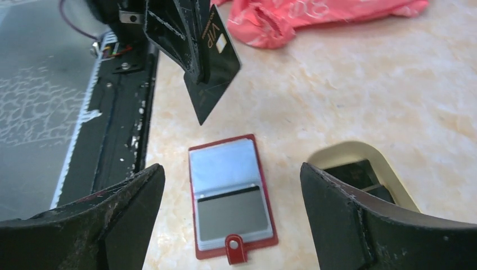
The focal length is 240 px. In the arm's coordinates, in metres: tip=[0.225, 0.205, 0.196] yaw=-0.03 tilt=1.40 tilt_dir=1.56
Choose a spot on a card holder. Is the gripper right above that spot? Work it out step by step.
Card holder: pixel (234, 225)
Going straight down, the gripper lands at: (254, 224)
Offset right in the image ~ -0.025 m
Offset up in the image ~ 0.000 m
Image right, in the arm's axes = (cos(yaw), sin(yaw)) = (cos(-0.03), sin(-0.03)) = (1.000, -0.030)
Image up, in the arm's axes = (-sin(yaw), cos(yaw)) = (0.030, 1.000)
Move = offset right * image right + offset up * image up = -0.025 * (1.000, -0.030) + 0.000 * (0.030, 1.000) = (-0.025, 0.001) m
New position = tip + move = (0.225, 0.205) + (-0.025, 0.001) = (0.200, 0.206) m
Distance to move = sqrt((-0.025)**2 + 0.001**2) = 0.025 m
Lined up (within 0.02 m)? 0.025 >= 0.02, so no
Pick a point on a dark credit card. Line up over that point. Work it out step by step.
Dark credit card: pixel (221, 60)
Going straight down, the gripper lands at: (254, 224)
Offset right in the image ~ -0.006 m
Offset up in the image ~ 0.077 m
Image right, in the arm's axes = (cos(yaw), sin(yaw)) = (cos(-0.03), sin(-0.03)) = (1.000, -0.030)
Image up, in the arm's axes = (-sin(yaw), cos(yaw)) = (0.030, 1.000)
Move = offset right * image right + offset up * image up = -0.006 * (1.000, -0.030) + 0.077 * (0.030, 1.000) = (-0.004, 0.077) m
New position = tip + move = (0.225, 0.205) + (-0.004, 0.077) = (0.221, 0.282) m
Distance to move = sqrt((-0.004)**2 + 0.077**2) = 0.077 m
Lined up already (within 0.02 m)? 0.077 >= 0.02, so no
